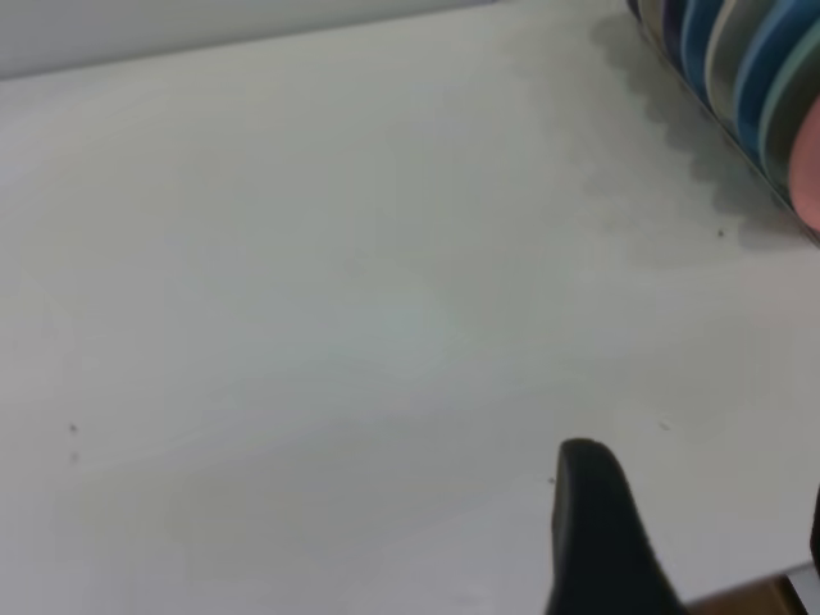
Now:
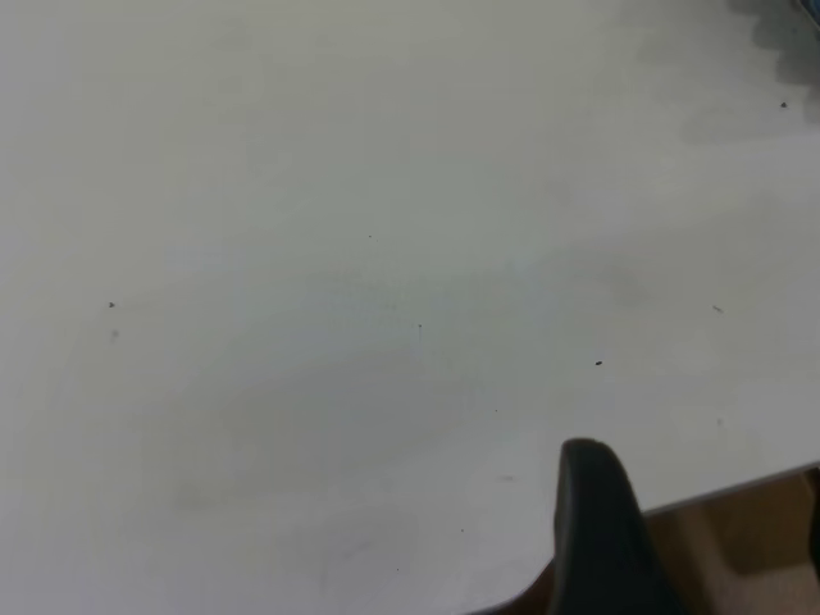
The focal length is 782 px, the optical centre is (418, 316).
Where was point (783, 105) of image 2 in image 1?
[720, 234]
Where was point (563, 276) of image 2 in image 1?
[518, 394]
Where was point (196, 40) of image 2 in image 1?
[171, 170]
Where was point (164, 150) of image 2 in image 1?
[134, 273]
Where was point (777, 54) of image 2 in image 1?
[713, 187]
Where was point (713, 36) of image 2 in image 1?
[654, 170]
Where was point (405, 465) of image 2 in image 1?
[362, 588]
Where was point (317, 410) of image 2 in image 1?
[274, 531]
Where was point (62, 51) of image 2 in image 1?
[40, 179]
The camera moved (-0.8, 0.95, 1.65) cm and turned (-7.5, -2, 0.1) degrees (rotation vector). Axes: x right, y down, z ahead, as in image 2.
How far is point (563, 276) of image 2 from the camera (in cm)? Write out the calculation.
Same point in image 1: (518, 394)
Lens distortion: small
With the camera's turn undone = (518, 394) rotated by (7.5, 2, -0.1) degrees = (545, 291)
Disparity in x = 545 - 563 = -18 px
Pixels from centre = 545 - 418 = 127 px
Depth = (focal length × move right - pixels from centre × move ahead) / disparity = (782 × (-0.8) - 127 × 1.65) / (-18) = (-625.6 - 209.55) / (-18) = -835.15 / (-18) = 46.4 cm
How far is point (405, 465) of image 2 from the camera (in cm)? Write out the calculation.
Same point in image 1: (362, 588)
Lens distortion: small
With the camera's turn undone = (362, 588) rotated by (7.5, 2, -0.1) degrees = (391, 477)
Disparity in x = 391 - 405 = -14 px
Pixels from centre = 391 - 418 = -27 px
Depth = (focal length × move right - pixels from centre × move ahead) / disparity = (782 × (-0.8) - (-27) × 1.65) / (-14) = (-625.6 - (-44.55)) / (-14) = -581.05 / (-14) = 41.5 cm
